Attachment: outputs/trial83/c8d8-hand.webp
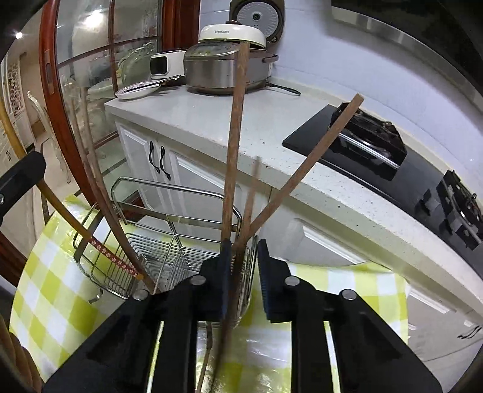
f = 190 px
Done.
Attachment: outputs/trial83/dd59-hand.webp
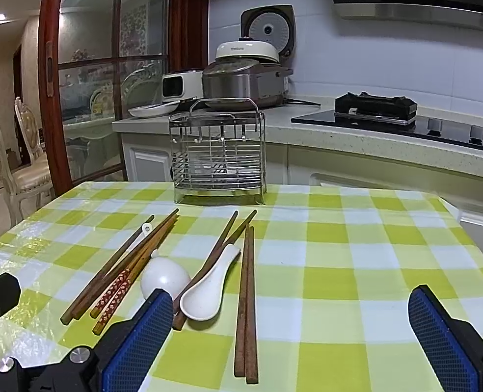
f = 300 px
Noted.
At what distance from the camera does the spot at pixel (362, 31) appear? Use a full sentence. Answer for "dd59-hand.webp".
Judging by eye, the spot at pixel (362, 31) is 99.1 centimetres from the camera.

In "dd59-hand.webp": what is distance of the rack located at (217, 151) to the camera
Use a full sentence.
Looking through the camera, the rack located at (217, 151) is about 49.6 centimetres away.

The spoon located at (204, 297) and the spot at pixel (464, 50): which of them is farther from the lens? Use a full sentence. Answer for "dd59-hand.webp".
In terms of distance to the camera, between the spoon located at (204, 297) and the spot at pixel (464, 50) the larger belongs to the spot at pixel (464, 50).

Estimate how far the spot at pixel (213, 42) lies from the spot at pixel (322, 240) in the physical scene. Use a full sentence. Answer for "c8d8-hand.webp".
Taking depth into account, the spot at pixel (322, 240) and the spot at pixel (213, 42) are 62.9 centimetres apart.

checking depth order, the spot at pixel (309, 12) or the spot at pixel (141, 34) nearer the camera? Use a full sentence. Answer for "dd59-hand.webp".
Of the spot at pixel (309, 12) and the spot at pixel (141, 34), the shallower in depth is the spot at pixel (309, 12).

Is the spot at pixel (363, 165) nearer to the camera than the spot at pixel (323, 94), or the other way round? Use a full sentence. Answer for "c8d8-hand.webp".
Of the spot at pixel (323, 94) and the spot at pixel (363, 165), the lower depth value goes to the spot at pixel (363, 165).

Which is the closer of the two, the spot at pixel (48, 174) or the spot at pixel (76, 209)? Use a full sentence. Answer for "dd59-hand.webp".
Weighing the spot at pixel (48, 174) against the spot at pixel (76, 209) for camera distance, the nearer is the spot at pixel (76, 209).

